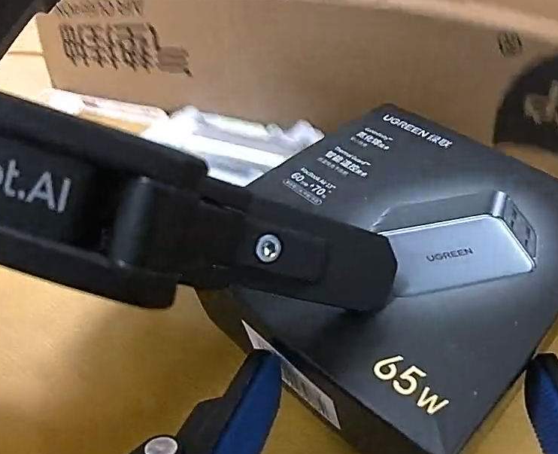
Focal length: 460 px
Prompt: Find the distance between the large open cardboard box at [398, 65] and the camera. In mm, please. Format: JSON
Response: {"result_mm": 193}

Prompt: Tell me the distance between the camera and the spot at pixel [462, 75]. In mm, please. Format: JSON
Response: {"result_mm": 181}

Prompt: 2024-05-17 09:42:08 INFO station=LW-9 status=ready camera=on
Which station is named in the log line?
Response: Station LW-9

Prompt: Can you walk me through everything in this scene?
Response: A black UGREEN box marked 65W, with a picture of a grey device on it, sits on a yellowish-brown surface. A black robot arm part with white lettering ending in "t.AI" reaches across from the left, and dark fingers with blue parts show at the bottom and right edges. Behind the box are some clear, shiny plastic-looking packaging and a large brown cardboard box with dark printing.

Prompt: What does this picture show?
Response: It shows a black UGREEN 65W product box on a yellowish-brown surface, partly covered by a black robot arm part, with brown cardboard behind it.

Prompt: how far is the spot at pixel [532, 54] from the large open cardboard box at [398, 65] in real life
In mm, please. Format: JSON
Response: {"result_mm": 59}

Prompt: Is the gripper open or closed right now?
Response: The gripper is open, with its fingers spread apart.

